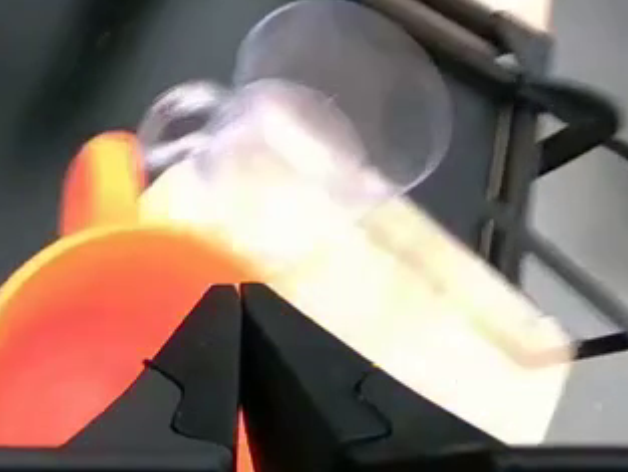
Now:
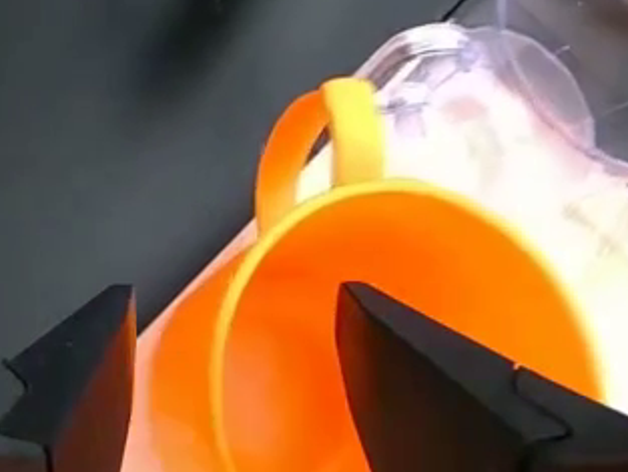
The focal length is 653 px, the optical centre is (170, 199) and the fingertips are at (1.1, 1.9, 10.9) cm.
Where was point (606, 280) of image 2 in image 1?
[403, 293]
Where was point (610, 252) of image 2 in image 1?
[408, 267]
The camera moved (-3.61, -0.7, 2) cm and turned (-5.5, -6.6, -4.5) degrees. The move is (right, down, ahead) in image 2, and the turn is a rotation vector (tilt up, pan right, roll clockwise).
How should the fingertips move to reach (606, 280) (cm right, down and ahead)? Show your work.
Same point in image 1: (403, 293)
Lens distortion: small
With the camera's turn undone = (403, 293) rotated by (5.5, 6.6, 4.5) degrees = (483, 254)
Disparity in x = 483 - 606 = -123 px
Pixels from centre = 483 - 170 = 313 px
Depth = (focal length * move right - pixels from centre * move ahead) / disparity = (653 * (-3.61) - 313 * 2) / (-123) = (-2357.33 - 626) / (-123) = -2983.33 / (-123) = 24.3 cm
Right of the camera ≈ 16.4 cm
Down from the camera ≈ 3.0 cm
Offset = (right, down, depth) - fingertips = (16.4, 3.0, 24.3) - (1.1, 1.9, 10.9) = (15.3, 1.1, 13.4) cm
Between the fingers? no
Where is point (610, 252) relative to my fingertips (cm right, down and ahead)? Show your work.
Same point in image 1: (408, 267)
Lens distortion: small
With the camera's turn undone = (408, 267) rotated by (5.5, 6.6, 4.5) degrees = (491, 228)
Disparity in x = 491 - 610 = -119 px
Pixels from centre = 491 - 170 = 321 px
Depth = (focal length * move right - pixels from centre * move ahead) / disparity = (653 * (-3.61) - 321 * 2) / (-119) = (-2357.33 - 642) / (-119) = -2999.33 / (-119) = 25.2 cm
Right of the camera ≈ 17.2 cm
Down from the camera ≈ 2.0 cm
Offset = (right, down, depth) - fingertips = (17.2, 2.0, 25.2) - (1.1, 1.9, 10.9) = (16.1, 0.1, 14.3) cm
Between the fingers? no
